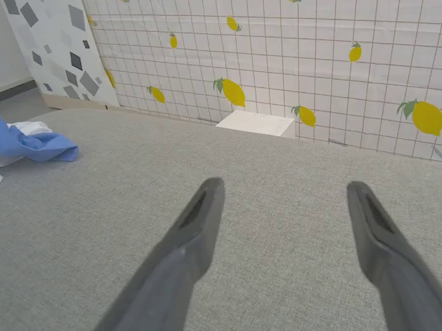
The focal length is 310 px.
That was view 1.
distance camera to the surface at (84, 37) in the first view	49.9 inches.
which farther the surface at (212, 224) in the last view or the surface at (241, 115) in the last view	The surface at (241, 115) in the last view.
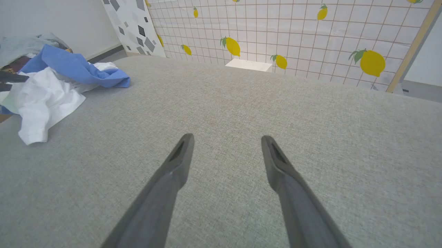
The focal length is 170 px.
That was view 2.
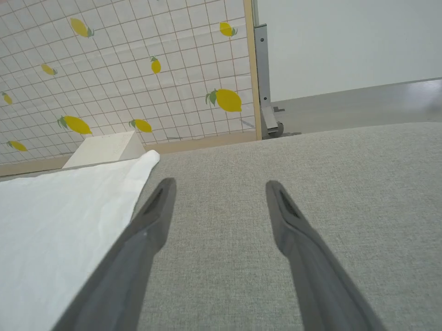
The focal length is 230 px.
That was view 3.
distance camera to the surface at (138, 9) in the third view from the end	41.6 inches.
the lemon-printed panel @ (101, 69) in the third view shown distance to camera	27.8 inches.
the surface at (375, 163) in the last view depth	9.7 inches.
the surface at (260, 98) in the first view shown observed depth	38.7 inches.
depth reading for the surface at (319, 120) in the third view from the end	35.7 inches.
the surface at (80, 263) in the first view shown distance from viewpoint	11.0 inches.
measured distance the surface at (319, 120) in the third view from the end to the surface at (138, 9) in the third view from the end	27.2 inches.
